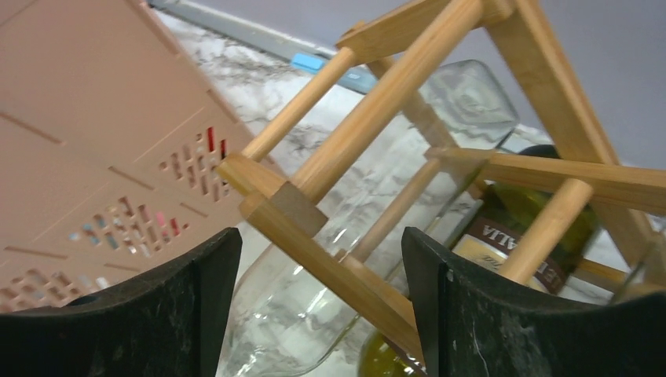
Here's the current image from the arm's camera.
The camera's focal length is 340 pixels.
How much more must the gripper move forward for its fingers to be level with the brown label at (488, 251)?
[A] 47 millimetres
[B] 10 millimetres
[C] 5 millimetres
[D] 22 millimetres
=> D
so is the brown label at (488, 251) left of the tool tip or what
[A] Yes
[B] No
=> B
